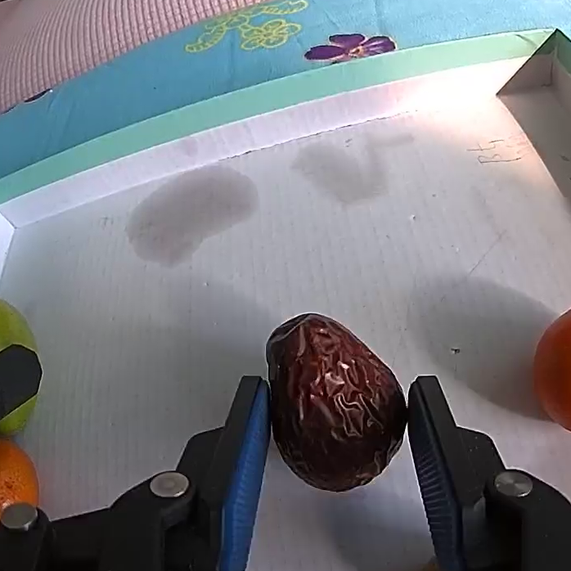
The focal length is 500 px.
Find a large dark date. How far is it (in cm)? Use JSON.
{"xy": [338, 410], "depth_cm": 10.8}
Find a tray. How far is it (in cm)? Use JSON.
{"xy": [456, 196], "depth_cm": 18.2}
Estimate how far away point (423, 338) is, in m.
0.15
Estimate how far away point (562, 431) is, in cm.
12.6
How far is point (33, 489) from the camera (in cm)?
13.0
